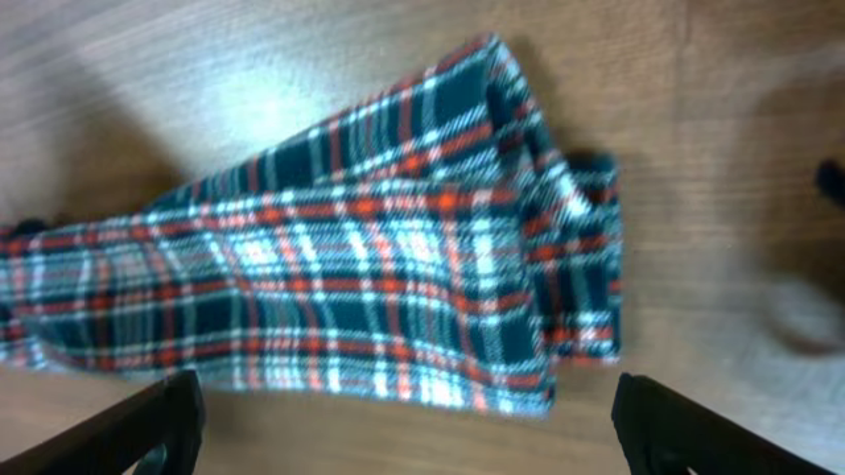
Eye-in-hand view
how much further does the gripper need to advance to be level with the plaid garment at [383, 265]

0.086 m.

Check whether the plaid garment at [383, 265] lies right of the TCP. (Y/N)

N.

